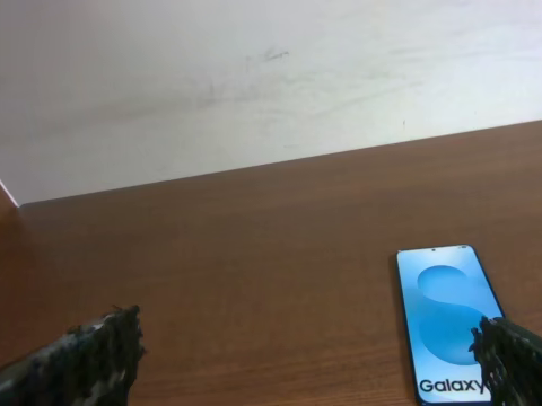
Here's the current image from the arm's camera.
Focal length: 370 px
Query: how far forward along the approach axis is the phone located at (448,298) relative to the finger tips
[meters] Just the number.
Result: 0.17
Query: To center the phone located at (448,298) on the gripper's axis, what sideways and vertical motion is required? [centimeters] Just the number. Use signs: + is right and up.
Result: (11, -14)
